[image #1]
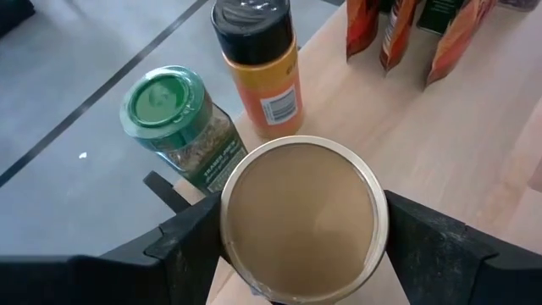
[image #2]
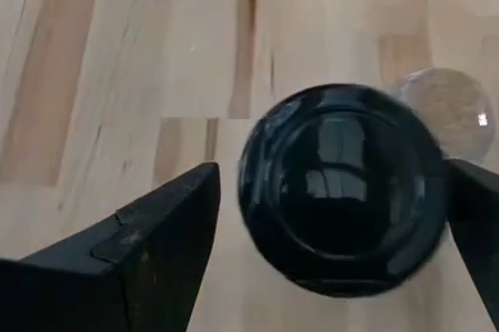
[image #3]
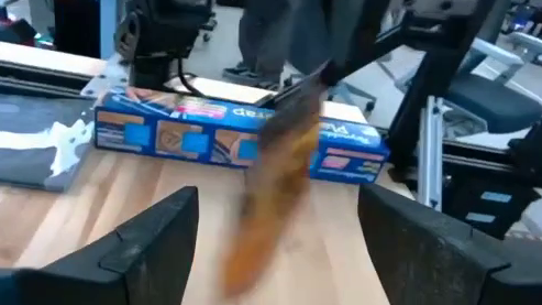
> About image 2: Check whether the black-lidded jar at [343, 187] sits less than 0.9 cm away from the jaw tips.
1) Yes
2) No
2)
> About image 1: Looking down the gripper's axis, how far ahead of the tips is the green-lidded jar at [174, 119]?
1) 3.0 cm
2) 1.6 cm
1)
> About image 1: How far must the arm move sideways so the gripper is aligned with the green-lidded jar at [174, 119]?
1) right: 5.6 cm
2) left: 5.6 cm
2)
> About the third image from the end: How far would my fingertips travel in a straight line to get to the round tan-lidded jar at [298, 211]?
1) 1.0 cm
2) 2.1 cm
1)
